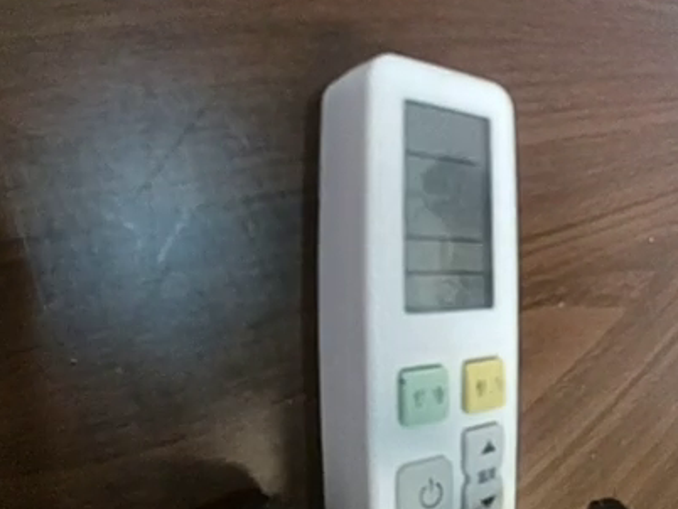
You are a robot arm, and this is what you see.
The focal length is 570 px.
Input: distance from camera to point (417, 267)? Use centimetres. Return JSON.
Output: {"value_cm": 9.5}
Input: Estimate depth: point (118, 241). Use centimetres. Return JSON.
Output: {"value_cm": 9.0}
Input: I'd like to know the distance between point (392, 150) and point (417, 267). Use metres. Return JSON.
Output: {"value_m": 0.020}
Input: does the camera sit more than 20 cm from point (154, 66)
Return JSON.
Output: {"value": false}
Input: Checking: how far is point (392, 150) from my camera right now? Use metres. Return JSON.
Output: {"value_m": 0.094}
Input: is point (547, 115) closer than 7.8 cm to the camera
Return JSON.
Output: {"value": false}
